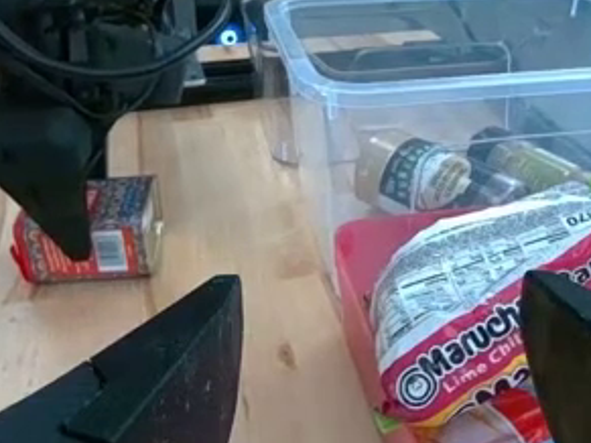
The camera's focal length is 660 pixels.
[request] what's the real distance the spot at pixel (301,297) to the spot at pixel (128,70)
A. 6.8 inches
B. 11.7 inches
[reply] A
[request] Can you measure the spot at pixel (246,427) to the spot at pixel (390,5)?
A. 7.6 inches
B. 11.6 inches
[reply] B
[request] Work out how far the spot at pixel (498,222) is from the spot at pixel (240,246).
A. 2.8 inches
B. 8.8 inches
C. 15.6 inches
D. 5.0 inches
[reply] B
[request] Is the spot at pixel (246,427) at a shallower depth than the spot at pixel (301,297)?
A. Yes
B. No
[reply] A
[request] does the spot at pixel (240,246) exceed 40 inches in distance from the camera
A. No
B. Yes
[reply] A
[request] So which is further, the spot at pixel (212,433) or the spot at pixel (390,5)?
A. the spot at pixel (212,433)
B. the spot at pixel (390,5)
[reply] B
